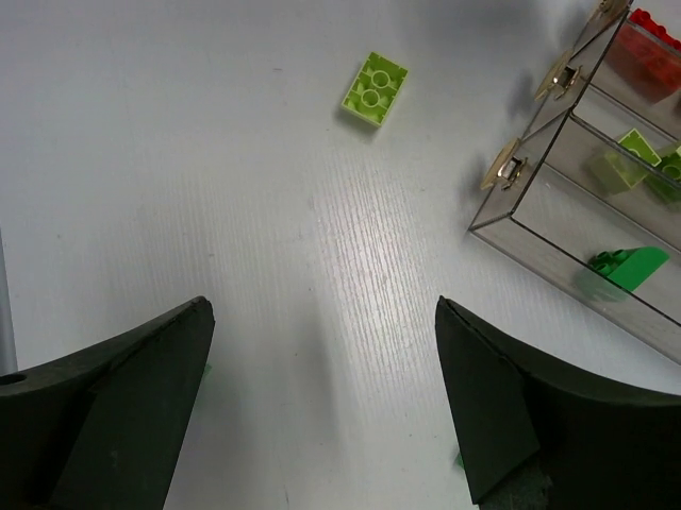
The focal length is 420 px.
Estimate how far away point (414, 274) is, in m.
0.30
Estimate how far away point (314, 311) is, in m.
0.29
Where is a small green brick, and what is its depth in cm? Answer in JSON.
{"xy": [628, 268], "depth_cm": 28.1}
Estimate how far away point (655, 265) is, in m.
0.28
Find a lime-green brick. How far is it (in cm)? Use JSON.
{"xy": [372, 95], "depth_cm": 29.2}
